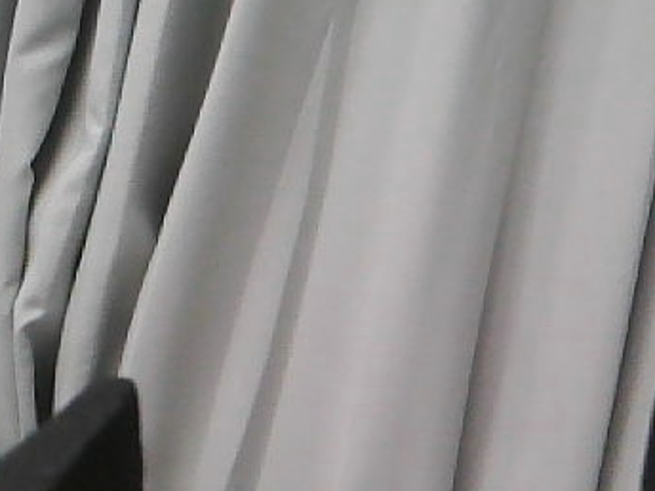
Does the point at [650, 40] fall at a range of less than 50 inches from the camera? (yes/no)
Yes.

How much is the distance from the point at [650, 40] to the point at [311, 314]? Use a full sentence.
The estimated distance from the point at [311, 314] to the point at [650, 40] is 14.1 inches.

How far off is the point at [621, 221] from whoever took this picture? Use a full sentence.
The range from the camera to the point at [621, 221] is 28.2 inches.

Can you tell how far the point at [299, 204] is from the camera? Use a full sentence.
Along the camera's viewing axis, the point at [299, 204] is 31.2 inches out.

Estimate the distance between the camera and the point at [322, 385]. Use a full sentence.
Seen from the camera, the point at [322, 385] lies at a depth of 31.4 inches.

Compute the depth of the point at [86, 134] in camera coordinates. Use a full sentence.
The estimated depth of the point at [86, 134] from the camera is 29.9 inches.

